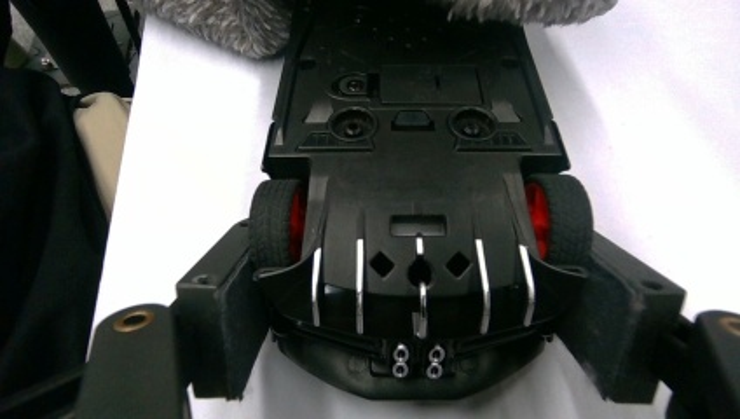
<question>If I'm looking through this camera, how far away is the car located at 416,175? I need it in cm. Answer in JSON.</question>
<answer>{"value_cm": 7.3}</answer>
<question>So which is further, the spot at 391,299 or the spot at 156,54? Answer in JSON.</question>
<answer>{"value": "spot at 156,54"}</answer>
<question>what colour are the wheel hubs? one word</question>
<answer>Red</answer>
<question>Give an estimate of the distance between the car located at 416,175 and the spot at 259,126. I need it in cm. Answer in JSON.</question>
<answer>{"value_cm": 8.3}</answer>
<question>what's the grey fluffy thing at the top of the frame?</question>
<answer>It's something covered in grey fur-like material, possibly a plush toy, but only part of it is in view.</answer>
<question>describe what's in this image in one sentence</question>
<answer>A gripper is closed around an upside-down black toy car on a white table, with grey fluffy material at the top edge and dark fabric on the left.</answer>
